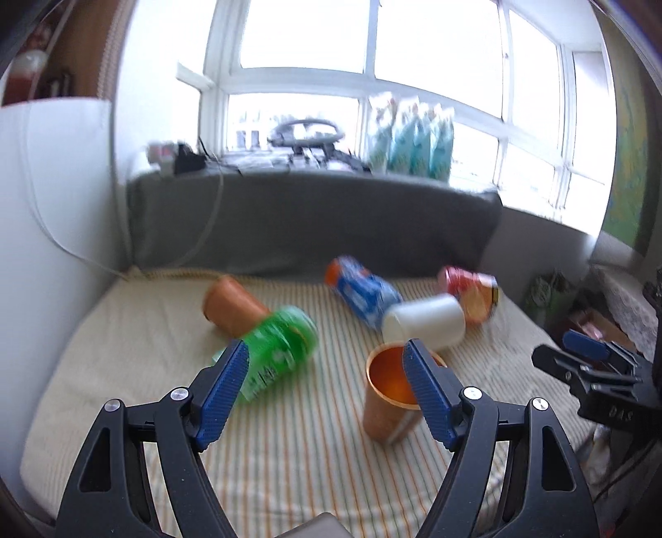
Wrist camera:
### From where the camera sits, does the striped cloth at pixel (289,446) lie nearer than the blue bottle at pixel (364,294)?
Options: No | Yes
Yes

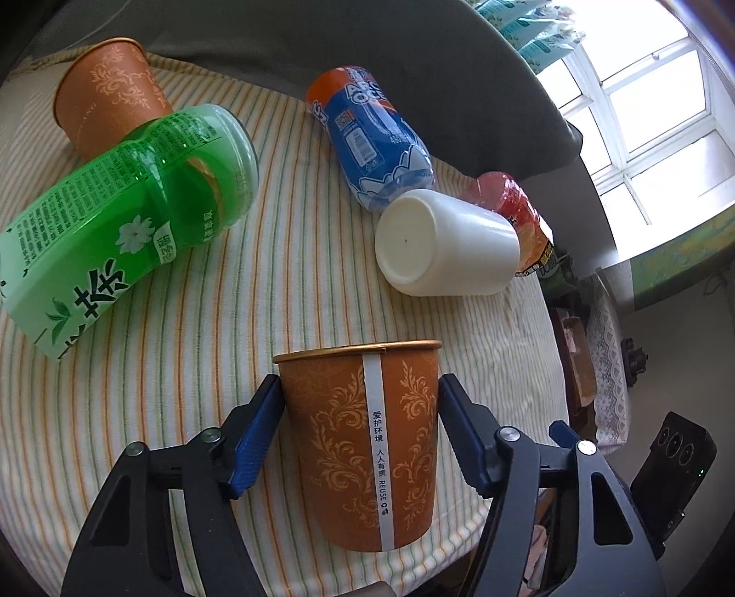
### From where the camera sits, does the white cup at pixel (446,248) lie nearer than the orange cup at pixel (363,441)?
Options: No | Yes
No

